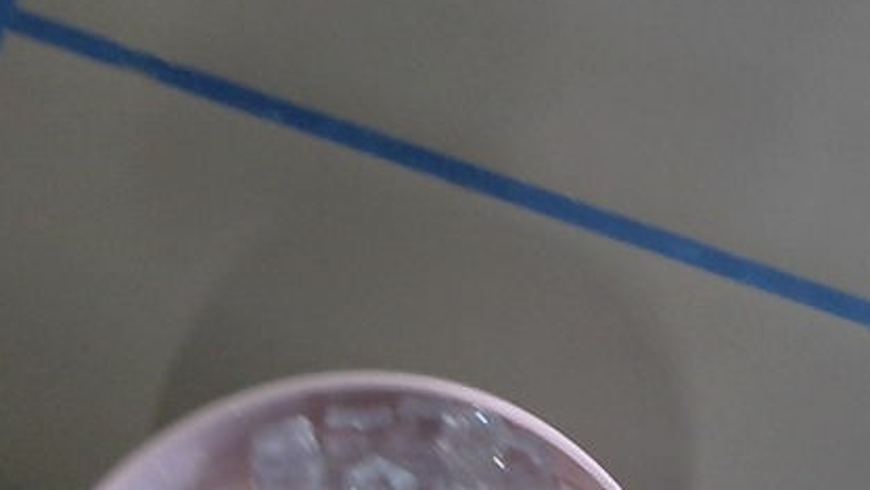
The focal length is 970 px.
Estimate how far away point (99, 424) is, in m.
0.37
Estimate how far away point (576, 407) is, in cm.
37.9
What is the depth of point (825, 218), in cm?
38.4
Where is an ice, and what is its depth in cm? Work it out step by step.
Location: (283, 455)
Edges: (252, 465), (323, 465)
Size in the image = 323 - 252 = 71 px
True size ~ 2.5 cm
Depth = focal length * true size / size in the image = 970 * 2.5 / 71 = 34.2 cm
